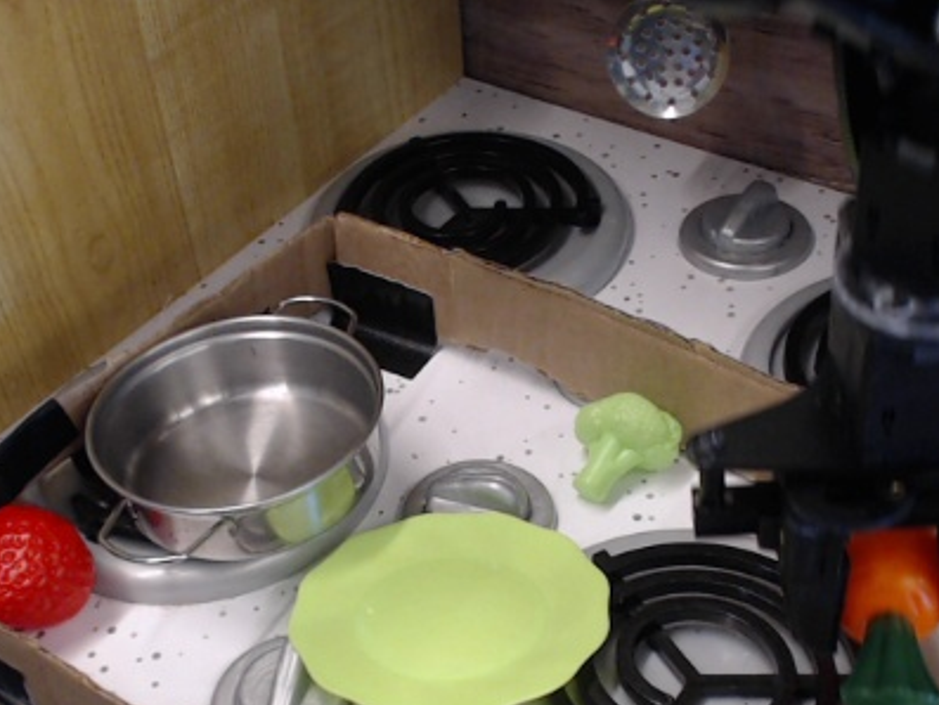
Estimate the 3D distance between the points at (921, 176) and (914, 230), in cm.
1.2
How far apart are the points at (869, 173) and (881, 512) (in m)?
0.091
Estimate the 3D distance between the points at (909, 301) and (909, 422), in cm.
3.2
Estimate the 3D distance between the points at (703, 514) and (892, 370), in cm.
6.1
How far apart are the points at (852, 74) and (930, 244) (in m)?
0.037
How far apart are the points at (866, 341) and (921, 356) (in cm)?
1.2
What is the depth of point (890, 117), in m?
0.283
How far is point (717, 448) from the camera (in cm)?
33.7
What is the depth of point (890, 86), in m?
0.294
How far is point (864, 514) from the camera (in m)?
0.347
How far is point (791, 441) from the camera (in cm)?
33.6
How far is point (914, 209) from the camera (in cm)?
28.3
